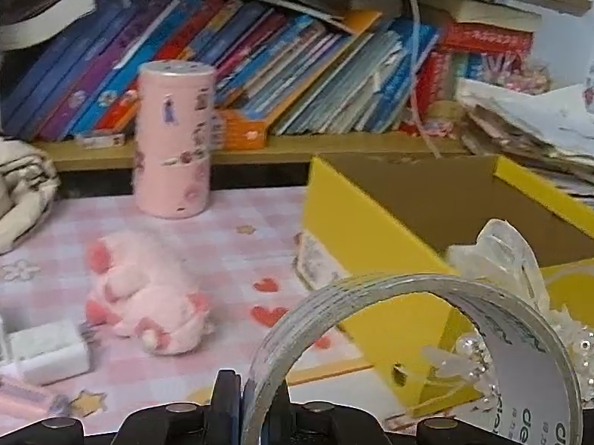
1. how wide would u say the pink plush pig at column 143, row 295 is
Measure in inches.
3.8 in wide.
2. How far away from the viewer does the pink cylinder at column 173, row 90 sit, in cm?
It's roughly 55.4 cm from the lens.
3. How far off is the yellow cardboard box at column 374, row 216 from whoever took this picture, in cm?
I'd estimate 41.3 cm.
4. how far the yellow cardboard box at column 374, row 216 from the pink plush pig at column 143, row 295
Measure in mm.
My estimate is 179 mm.
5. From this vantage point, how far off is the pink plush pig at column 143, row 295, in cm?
About 39.9 cm from the camera.
